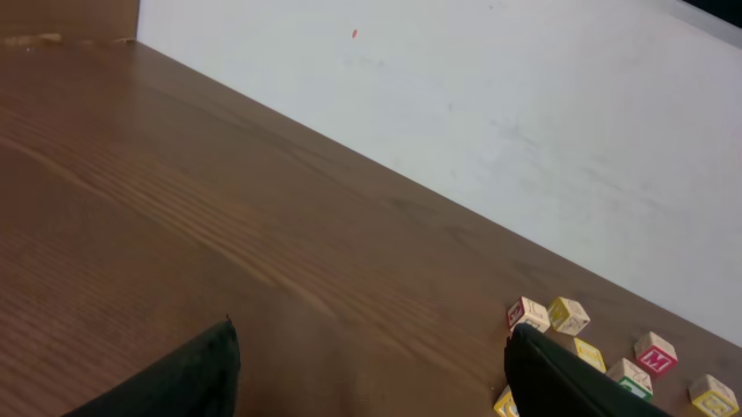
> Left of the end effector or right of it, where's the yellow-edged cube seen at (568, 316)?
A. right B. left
A
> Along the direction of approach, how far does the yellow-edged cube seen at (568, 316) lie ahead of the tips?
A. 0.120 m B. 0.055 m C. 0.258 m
C
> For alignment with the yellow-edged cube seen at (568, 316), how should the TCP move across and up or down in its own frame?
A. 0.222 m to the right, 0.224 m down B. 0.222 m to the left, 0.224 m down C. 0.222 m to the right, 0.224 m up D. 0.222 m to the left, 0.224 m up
A
